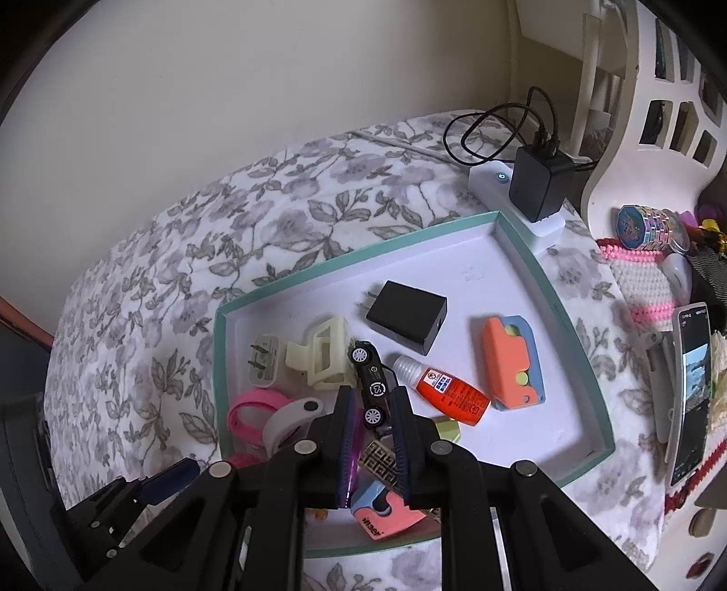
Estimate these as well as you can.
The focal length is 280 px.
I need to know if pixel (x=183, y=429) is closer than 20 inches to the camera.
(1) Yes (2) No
1

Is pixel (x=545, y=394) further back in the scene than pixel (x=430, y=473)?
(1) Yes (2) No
1

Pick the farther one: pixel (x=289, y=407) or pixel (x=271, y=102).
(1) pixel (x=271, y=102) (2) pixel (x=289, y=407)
1

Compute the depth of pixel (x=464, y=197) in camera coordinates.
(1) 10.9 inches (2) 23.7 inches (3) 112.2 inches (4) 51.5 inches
1

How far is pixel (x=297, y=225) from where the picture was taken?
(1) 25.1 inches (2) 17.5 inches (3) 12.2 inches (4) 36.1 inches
3

